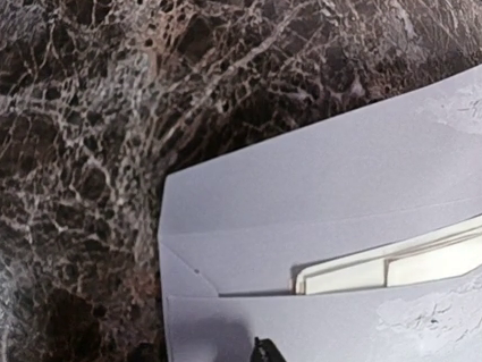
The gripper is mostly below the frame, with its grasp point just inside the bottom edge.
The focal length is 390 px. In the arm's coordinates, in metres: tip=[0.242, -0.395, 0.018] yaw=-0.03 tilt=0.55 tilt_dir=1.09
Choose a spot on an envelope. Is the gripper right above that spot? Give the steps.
Envelope: at (419, 161)
Where the gripper would land: (201, 351)
Offset right in the image ≈ 0.075 m
Offset up in the image ≈ 0.051 m
Image right, in the arm's axes = (cos(yaw), sin(yaw)) = (cos(-0.03), sin(-0.03)) = (1.000, -0.030)
Image up, in the arm's axes = (-sin(yaw), cos(yaw)) = (0.030, 1.000)
Move = offset right · image right + offset up · image up = 0.075 · (1.000, -0.030) + 0.051 · (0.030, 1.000) = (0.077, 0.049) m
Goal = tip + move = (0.242, -0.395) + (0.077, 0.049) = (0.319, -0.346) m
Distance to move = √(0.077² + 0.049²) = 0.091 m
Lined up (within 0.02 m)? 0.091 ≥ 0.02, so no
